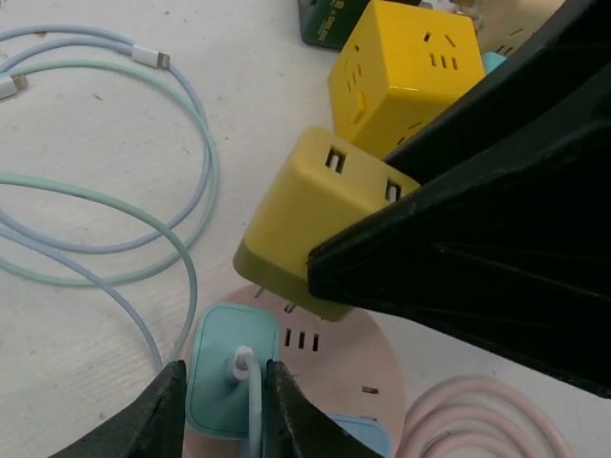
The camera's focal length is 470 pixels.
### If an outpainting tool extended the scene outward past the teal plug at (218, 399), away from the yellow cube at (408, 60), which border would grow, left or right?
Left.

### After rotating the photo 90 degrees counterclockwise, is the round pink socket higher or lower than the teal plug?
Higher.

### A robot must accept the correct claim about distance to the camera. Which does it accept: the teal plug is nearer or the yellow cube at (408, 60) is nearer?
The teal plug is nearer.

### Suppose you list the objects from nearest to farthest relative to the camera. Is the yellow cube at (408, 60) listed earlier than the teal plug?
No.

### Would a small rightward step of the gripper, as seen by the wrist camera, shrink its side-to-side gap to the round pink socket?
Yes.

